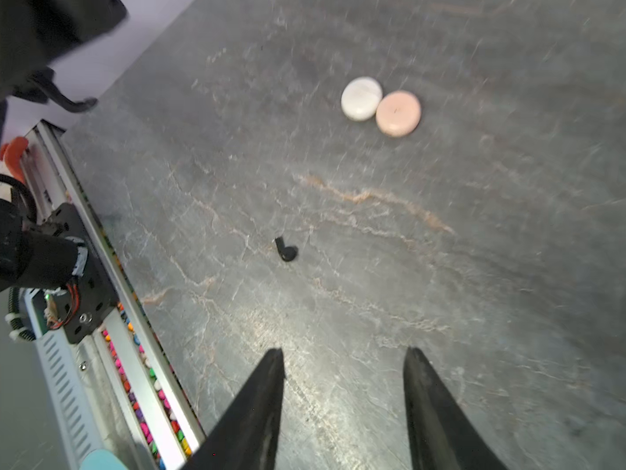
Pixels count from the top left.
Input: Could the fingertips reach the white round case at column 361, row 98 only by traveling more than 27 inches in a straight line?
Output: No.
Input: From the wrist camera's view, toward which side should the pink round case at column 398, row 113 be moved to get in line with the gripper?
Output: left
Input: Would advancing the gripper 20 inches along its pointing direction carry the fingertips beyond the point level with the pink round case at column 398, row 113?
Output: Yes.
